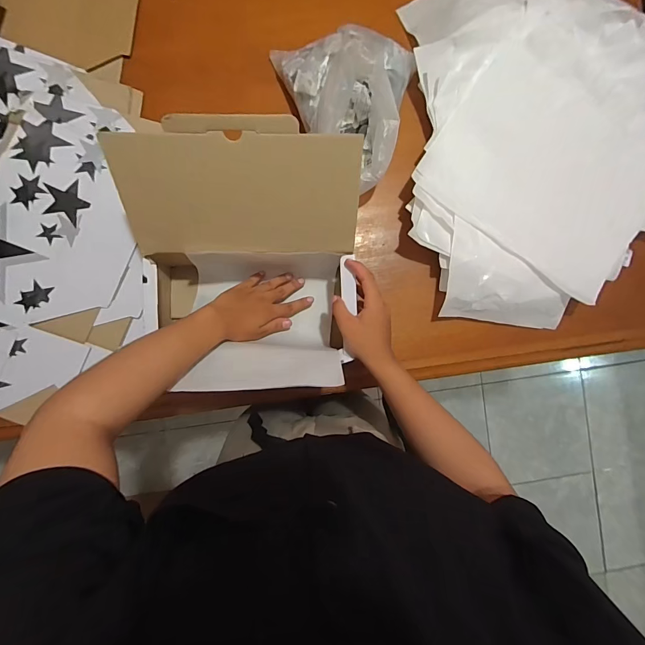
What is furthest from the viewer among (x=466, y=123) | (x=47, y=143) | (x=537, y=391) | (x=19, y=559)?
(x=537, y=391)

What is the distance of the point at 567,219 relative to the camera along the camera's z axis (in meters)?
0.563

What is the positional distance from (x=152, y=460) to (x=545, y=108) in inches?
58.83

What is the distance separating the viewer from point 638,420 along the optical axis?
1.410 metres

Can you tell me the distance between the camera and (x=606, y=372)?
139.4 centimetres

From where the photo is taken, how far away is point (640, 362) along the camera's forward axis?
1.393 meters

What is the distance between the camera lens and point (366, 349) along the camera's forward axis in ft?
1.502

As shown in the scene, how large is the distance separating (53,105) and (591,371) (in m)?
1.764

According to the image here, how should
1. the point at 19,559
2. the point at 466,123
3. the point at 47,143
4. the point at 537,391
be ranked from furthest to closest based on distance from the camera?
the point at 537,391
the point at 466,123
the point at 47,143
the point at 19,559

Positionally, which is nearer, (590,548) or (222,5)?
(222,5)

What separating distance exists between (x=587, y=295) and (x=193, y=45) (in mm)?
740

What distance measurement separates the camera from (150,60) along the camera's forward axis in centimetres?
56.5

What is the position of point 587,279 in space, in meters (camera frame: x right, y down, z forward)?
(0.419, -0.068, 0.562)

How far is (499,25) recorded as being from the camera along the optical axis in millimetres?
539

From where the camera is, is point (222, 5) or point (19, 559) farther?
point (222, 5)

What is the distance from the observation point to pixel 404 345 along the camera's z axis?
0.576 m

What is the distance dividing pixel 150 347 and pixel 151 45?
0.507 m

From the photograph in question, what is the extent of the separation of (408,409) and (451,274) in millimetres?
224

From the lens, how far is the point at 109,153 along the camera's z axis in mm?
379

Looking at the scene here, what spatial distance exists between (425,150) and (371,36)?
17.2cm

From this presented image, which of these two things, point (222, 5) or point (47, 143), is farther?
point (222, 5)

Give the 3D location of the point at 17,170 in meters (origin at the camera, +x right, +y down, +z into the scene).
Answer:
(-0.416, -0.208, 0.483)

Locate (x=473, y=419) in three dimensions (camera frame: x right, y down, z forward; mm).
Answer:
(579, 373, 1363)
